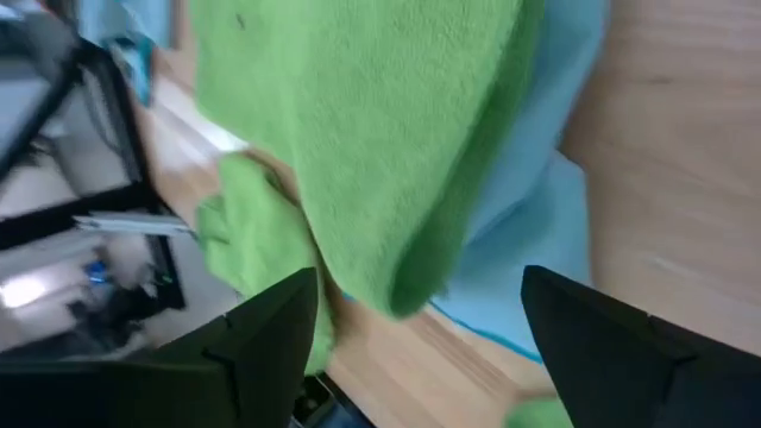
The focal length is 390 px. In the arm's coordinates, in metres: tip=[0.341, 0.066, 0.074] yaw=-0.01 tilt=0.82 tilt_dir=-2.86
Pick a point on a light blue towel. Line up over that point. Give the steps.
Light blue towel: at (535, 226)
Spot straight below the gripper: (497, 223)
Gap right in the image ≈ 0.008 m
Gap up in the image ≈ -0.003 m
Image right, in the arm's axes = (cos(yaw), sin(yaw)) = (cos(-0.01), sin(-0.01)) = (1.000, -0.010)
Image up, in the arm's axes = (-sin(yaw), cos(yaw)) = (0.010, 1.000)
Move = gap right * image right + gap up * image up = 0.008 * (1.000, -0.010) + (-0.003) * (0.010, 1.000) = (0.008, -0.003) m
Goal = tip + move = (0.341, 0.066) + (0.008, -0.003) = (0.349, 0.063) m
Distance to move = sqrt(0.008^2 + (-0.003)^2) = 0.009 m
Lined up before moving (within 0.02 m)? 0.009 < 0.02, so yes
